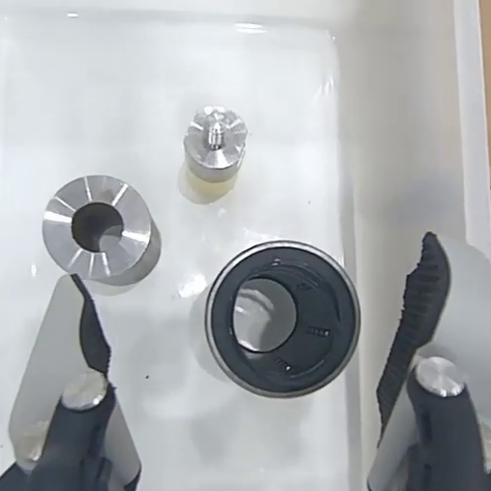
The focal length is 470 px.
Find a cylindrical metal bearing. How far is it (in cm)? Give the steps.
Location: (101, 235)
Edge pixels: (43, 230), (157, 230)
Apparent size = 157 - 43 = 114 px
Real size ~ 3.9 cm
Distance from the camera = focal length * real size / apparent size = 470 * 3.9 / 114 = 16.1 cm
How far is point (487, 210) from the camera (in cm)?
13.4
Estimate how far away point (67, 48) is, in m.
0.218
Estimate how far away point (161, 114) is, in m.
0.222
